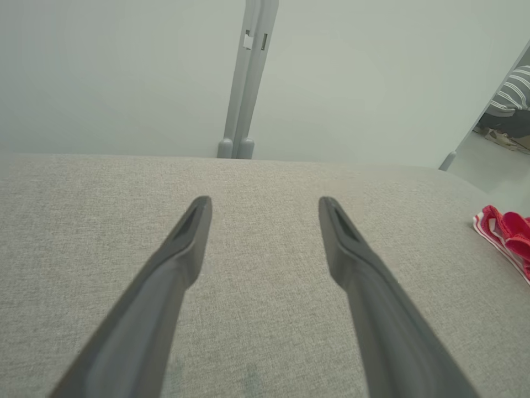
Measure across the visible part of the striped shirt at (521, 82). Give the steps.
Physical span ~ 32.5 cm
Opposite edges: (521, 109), (522, 66)
Span in the image = sqrt((522 - 521)**2 + (109 - 66)**2) = 43 px
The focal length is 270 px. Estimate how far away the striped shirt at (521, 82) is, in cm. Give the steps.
Depth = focal length * physical span / span in the image = 270 * 32.5 / 43 = 204.1 cm
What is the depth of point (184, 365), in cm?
16.0
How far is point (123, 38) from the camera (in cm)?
44.8
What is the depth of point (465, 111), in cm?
93.5
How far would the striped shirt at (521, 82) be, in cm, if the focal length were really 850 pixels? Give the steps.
Depth = focal length * physical span / span in the image = 850 * 32.5 / 43 = 642.4 cm
